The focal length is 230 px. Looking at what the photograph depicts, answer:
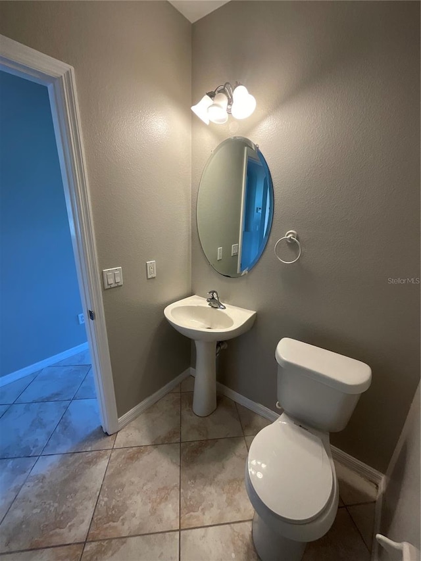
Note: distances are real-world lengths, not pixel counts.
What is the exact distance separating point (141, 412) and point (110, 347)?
64 cm

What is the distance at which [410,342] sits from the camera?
1051 millimetres

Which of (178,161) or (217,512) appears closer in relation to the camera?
(217,512)

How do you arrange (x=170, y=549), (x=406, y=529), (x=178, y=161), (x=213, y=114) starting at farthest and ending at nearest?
(x=178, y=161) → (x=213, y=114) → (x=170, y=549) → (x=406, y=529)

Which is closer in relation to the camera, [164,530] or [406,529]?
[406,529]

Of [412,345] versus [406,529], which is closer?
[406,529]

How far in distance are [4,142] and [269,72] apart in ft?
6.19

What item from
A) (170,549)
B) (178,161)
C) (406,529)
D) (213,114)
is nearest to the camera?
(406,529)

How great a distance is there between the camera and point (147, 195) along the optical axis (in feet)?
4.54

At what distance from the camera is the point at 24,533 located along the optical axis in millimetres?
1039

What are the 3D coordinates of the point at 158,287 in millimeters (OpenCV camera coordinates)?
(-360, 46, 1595)

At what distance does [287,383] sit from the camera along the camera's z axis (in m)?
1.16

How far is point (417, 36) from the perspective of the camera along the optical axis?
0.87m

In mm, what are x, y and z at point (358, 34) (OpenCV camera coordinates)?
(622, -1036, 964)

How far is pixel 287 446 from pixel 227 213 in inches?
52.4

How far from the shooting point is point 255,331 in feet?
5.11

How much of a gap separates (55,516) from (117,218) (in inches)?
59.3

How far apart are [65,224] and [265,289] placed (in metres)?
1.91

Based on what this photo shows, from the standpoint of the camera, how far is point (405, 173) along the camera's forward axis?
953 millimetres

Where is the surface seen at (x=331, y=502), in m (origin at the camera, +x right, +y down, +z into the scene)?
(0.45, 0.81, 0.84)

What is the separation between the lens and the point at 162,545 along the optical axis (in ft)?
3.33

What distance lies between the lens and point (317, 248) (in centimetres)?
121

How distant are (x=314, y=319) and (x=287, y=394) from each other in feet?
1.40
